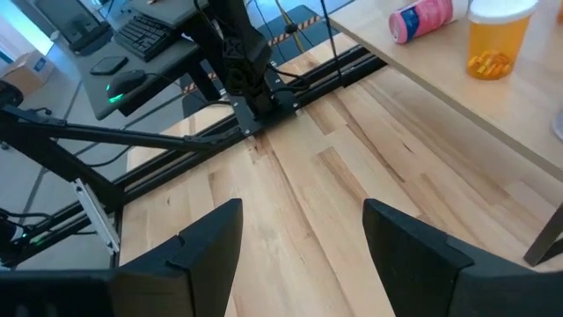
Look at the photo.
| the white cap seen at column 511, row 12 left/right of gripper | right |
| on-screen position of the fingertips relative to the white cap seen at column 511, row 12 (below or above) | below |
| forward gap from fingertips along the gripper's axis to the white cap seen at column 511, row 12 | 0.159 m |
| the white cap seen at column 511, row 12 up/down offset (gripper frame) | up by 0.085 m |
